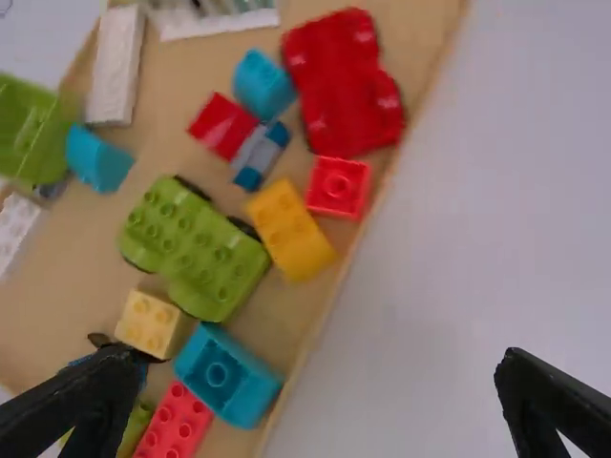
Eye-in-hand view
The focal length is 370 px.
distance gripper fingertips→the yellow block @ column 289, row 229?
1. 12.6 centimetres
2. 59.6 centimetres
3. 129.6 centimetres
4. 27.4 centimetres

1

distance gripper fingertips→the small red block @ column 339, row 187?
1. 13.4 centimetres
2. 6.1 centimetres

1

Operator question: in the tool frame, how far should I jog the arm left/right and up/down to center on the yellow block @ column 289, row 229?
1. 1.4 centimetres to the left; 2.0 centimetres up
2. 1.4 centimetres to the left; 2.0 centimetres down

2

